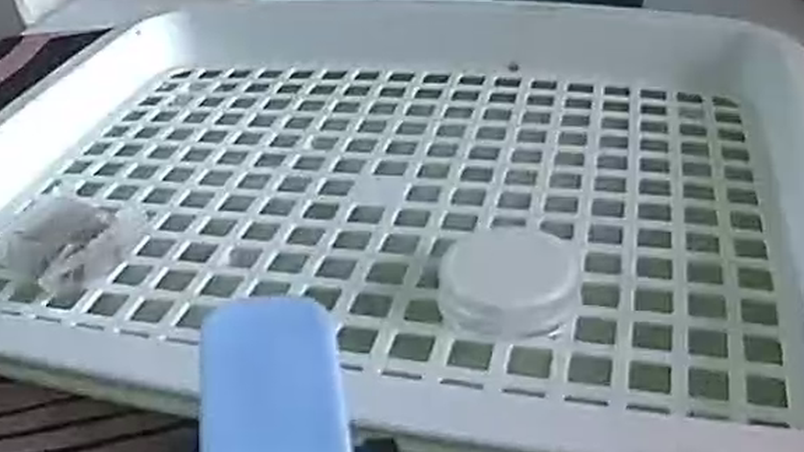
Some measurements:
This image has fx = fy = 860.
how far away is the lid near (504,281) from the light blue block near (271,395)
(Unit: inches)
4.9
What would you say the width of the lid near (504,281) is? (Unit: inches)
1.5
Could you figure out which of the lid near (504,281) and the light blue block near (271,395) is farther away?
lid
